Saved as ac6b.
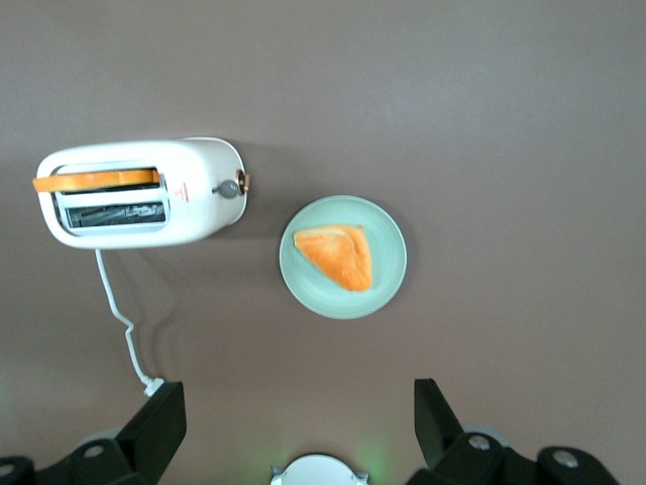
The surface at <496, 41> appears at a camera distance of 54.1 centimetres.
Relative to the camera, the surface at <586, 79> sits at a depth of 54.4 centimetres.
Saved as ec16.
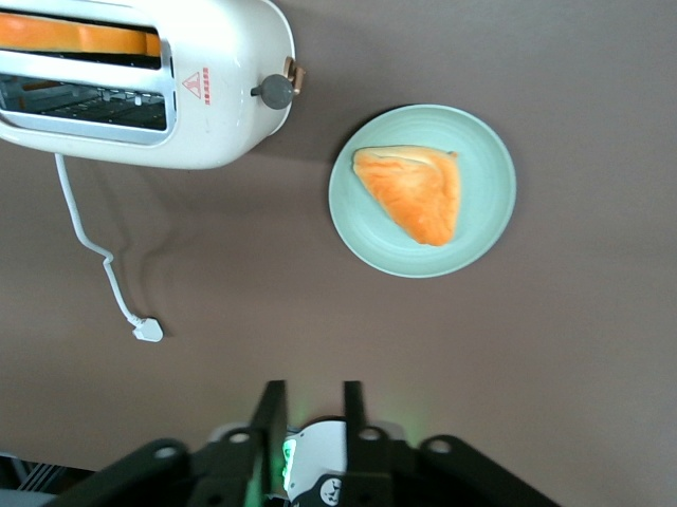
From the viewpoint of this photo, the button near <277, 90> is 29.2 centimetres away.
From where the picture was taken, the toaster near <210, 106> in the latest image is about 28.2 centimetres away.
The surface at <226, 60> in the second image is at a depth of 27.0 centimetres.
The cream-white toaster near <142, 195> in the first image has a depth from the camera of 46.4 centimetres.
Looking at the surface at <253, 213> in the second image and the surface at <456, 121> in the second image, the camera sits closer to the surface at <456, 121> in the second image.
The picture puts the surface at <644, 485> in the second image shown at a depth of 65.7 centimetres.
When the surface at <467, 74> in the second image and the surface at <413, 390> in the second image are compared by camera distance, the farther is the surface at <413, 390> in the second image.
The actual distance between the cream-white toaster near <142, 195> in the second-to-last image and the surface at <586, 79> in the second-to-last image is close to 61.8 centimetres.
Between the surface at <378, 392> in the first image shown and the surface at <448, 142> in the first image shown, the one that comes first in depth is the surface at <448, 142> in the first image shown.
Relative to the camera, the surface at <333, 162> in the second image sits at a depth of 45.8 centimetres.
